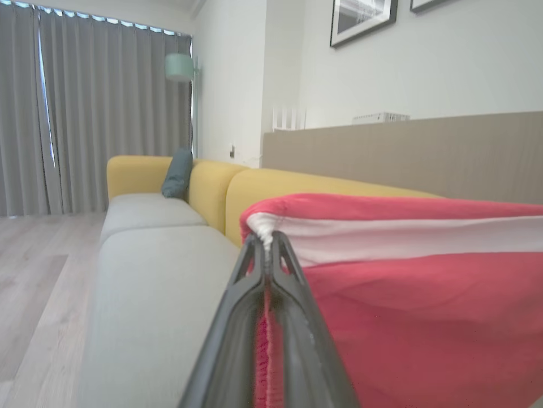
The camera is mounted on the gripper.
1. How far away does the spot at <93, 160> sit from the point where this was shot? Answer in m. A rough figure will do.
3.10 m
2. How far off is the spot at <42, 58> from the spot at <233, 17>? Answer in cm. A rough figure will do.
213 cm
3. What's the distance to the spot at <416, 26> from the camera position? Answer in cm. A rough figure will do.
117 cm
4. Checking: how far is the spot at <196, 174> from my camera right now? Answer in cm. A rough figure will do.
208 cm
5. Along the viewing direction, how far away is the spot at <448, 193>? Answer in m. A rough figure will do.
0.80 m
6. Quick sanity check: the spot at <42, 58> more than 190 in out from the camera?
no
